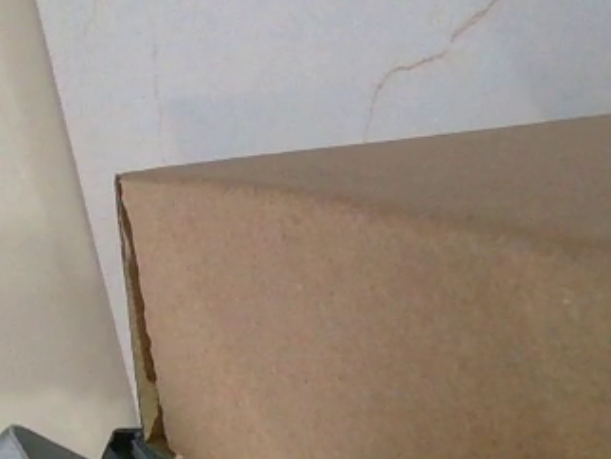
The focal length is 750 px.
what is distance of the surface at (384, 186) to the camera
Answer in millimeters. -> About 90 millimeters from the camera.
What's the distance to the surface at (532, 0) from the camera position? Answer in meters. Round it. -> Close to 0.24 meters.
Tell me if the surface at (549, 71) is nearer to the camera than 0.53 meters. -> yes
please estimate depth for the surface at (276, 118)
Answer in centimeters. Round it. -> Approximately 37 centimeters.
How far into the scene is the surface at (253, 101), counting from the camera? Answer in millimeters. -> About 386 millimeters from the camera.
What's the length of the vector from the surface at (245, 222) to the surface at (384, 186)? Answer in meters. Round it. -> Approximately 0.02 meters.
